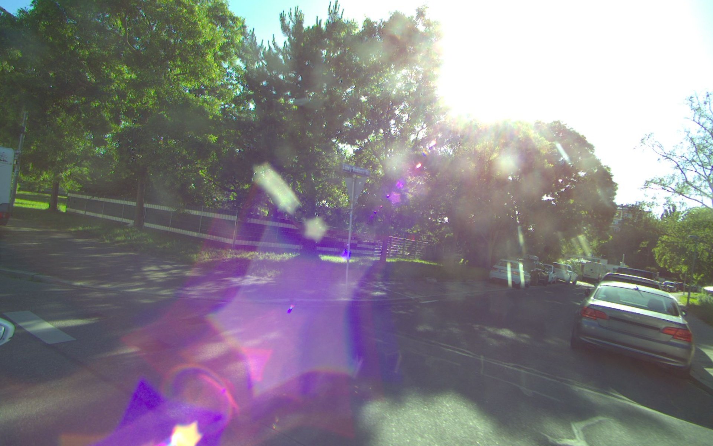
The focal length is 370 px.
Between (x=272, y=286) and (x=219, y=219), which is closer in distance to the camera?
(x=272, y=286)

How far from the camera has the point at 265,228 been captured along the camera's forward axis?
1755 centimetres

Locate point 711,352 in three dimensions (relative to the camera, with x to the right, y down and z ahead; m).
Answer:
(8.32, 2.70, 8.63)

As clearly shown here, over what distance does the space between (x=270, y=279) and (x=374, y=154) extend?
352 inches

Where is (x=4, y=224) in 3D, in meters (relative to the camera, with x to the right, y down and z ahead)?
(-10.60, -0.25, 10.97)

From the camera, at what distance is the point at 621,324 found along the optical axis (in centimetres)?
611

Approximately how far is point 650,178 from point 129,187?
124ft

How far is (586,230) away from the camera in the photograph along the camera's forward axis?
33620 mm

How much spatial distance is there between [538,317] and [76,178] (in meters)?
29.3

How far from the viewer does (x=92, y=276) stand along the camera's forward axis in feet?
24.0

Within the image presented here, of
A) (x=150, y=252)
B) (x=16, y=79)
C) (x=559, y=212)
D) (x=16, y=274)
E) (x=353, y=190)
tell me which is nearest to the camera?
(x=16, y=274)

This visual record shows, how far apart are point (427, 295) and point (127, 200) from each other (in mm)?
18904

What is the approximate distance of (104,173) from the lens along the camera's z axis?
71.7ft

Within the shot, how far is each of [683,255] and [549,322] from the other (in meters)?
41.6

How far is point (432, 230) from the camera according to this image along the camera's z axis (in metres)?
30.2

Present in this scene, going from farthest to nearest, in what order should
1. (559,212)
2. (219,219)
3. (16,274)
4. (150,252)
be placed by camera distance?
(559,212) > (219,219) > (150,252) > (16,274)

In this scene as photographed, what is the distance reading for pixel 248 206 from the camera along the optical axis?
49.2 ft

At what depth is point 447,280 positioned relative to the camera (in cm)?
1707

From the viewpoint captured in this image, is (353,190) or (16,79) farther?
(16,79)

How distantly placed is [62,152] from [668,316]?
2080cm

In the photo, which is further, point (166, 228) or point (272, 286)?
point (166, 228)

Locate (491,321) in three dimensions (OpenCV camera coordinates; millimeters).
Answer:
(3242, 2069, 8920)

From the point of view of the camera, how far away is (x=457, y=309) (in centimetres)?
1000
